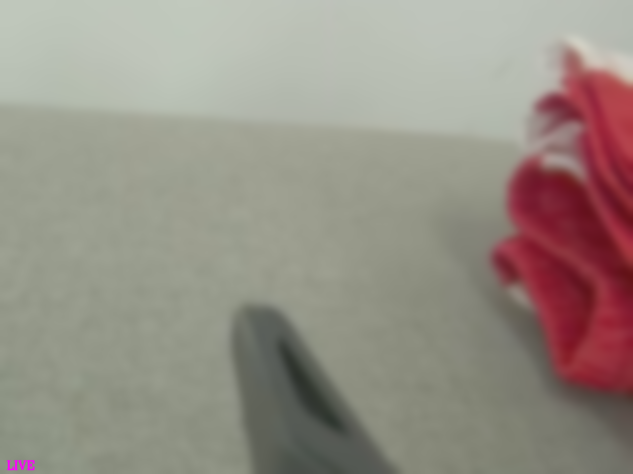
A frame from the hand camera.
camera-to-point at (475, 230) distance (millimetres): 340
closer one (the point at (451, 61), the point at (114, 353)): point at (114, 353)
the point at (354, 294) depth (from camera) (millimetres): 277
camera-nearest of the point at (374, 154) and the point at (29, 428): point at (29, 428)
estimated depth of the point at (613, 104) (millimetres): 275
